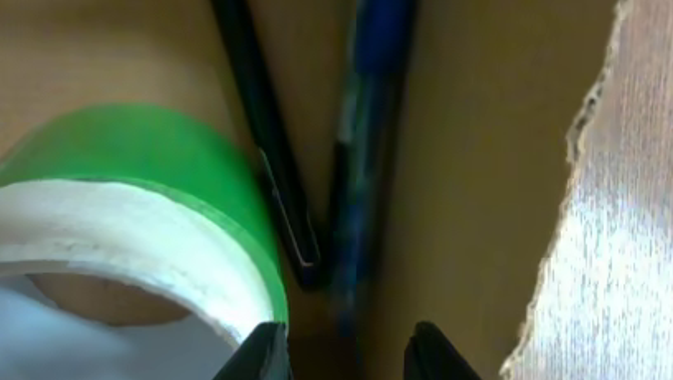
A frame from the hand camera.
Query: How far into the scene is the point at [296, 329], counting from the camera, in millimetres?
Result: approx. 206 millimetres
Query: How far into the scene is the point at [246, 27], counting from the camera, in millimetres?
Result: approx. 153 millimetres
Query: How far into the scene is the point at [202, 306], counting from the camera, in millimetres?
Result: approx. 105 millimetres
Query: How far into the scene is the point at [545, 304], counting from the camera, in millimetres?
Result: approx. 229 millimetres
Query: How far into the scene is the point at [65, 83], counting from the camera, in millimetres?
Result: approx. 153 millimetres
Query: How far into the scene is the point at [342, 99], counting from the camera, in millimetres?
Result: approx. 170 millimetres
